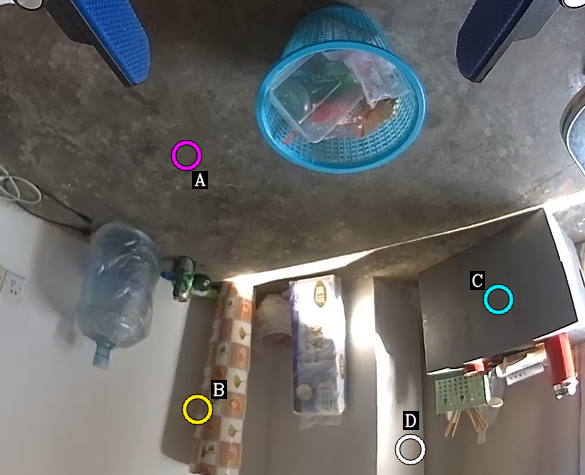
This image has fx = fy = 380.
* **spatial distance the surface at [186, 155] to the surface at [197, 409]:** 97.6 cm.
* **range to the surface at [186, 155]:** 93.7 cm.
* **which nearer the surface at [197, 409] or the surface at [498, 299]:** The surface at [498, 299].
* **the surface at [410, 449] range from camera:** 121.6 cm.
